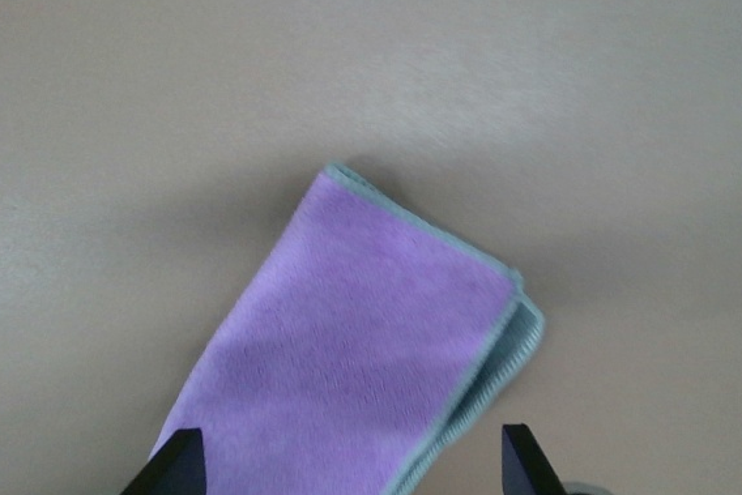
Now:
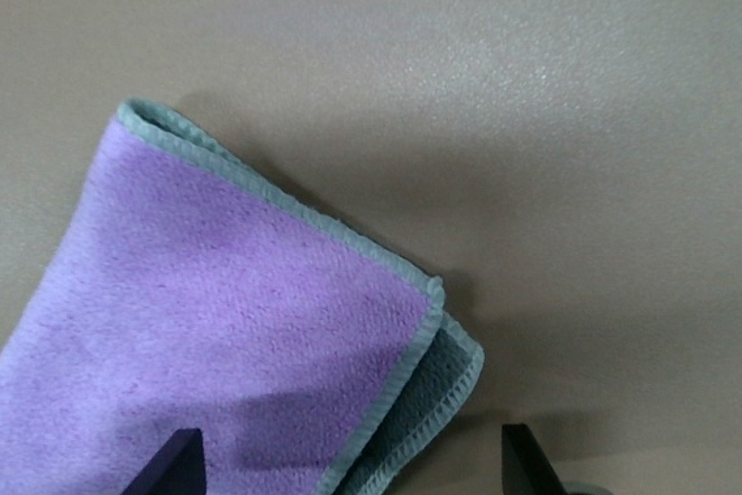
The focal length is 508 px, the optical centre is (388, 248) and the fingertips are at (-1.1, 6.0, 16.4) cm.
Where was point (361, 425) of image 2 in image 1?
[470, 366]
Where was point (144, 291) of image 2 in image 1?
[333, 284]
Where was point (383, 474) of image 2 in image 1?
[487, 396]
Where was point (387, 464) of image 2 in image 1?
[489, 389]
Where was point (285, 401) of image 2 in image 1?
[418, 354]
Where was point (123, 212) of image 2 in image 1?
[326, 233]
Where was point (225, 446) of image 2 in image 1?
[375, 387]
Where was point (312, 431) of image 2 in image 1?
[437, 372]
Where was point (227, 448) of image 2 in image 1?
[377, 389]
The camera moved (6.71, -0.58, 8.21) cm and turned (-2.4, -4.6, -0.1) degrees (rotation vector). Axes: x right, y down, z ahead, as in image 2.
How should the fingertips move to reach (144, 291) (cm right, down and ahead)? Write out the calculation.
In image 1: (333, 284)
Lens distortion: small
Without the rotation = (333, 284) rotated by (2.4, 4.6, 0.1) degrees = (374, 262)
Parallax in x = 374 − 144 = 230 px
Pixels from centre = 374 − 388 = -14 px
Depth = (focal length × move right − pixels from centre × move ahead) ÷ parallax = (508 × 6.71 − (-14) × 8.21) ÷ 230 = (3408.68 − (-114.94)) ÷ 230 = 3523.62 ÷ 230 = 15.3 cm
Right of the camera = (x − centre x) × depth ÷ focal length = (144 − 388) × 15.3 ÷ 508 = -7.3 cm
Down from the camera = (y − centre y) × depth ÷ focal length = (291 − 248) × 15.3 ÷ 508 = 1.3 cm
From the fingertips = (right, down, depth) − fingertips = (-7.3, 1.3, 15.3) − (-1.1, 6.0, 16.4) = (-6.2, -4.7, -1.1) cm
If I closed now, would that point be between the fingertips? no
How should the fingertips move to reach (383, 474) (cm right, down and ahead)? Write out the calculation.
In image 1: (487, 396)
Lens distortion: small
Without the rotation = (487, 396) rotated by (2.4, 4.6, 0.1) degrees = (528, 376)
Parallax in x = 528 − 383 = 145 px
Pixels from centre = 528 − 388 = 140 px
Depth = (focal length × move right − pixels from centre × move ahead) ÷ parallax = (508 × 6.71 − 140 × 8.21) ÷ 145 = (3408.68 − 1149.4) ÷ 145 = 2259.28 ÷ 145 = 15.6 cm
Right of the camera = (x − centre x) × depth ÷ focal length = (383 − 388) × 15.6 ÷ 508 = -0.2 cm
Down from the camera = (y − centre y) × depth ÷ focal length = (474 − 248) × 15.6 ÷ 508 = 6.9 cm
From the fingertips = (right, down, depth) − fingertips = (-0.2, 6.9, 15.6) − (-1.1, 6.0, 16.4) = (0.9, 0.9, -0.8) cm
If I closed now, would that point be between the fingertips? yes
